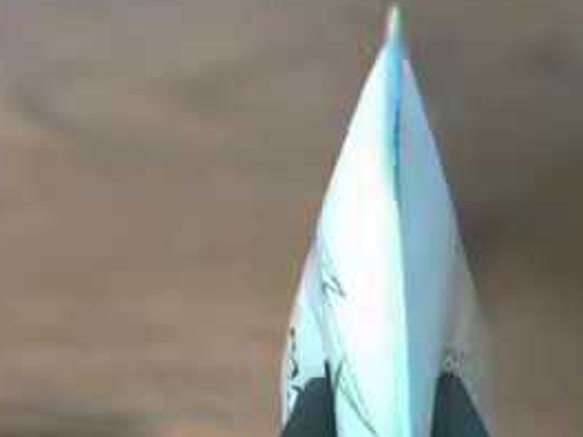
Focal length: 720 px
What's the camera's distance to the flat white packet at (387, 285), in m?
The flat white packet at (387, 285) sits about 0.080m away.
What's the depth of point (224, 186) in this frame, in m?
0.429m or so.
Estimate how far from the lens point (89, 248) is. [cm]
Depth: 42.6cm.
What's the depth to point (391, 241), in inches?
3.2in.
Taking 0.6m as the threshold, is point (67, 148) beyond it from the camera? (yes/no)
No
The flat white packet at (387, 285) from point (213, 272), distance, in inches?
Looks like 13.2in.
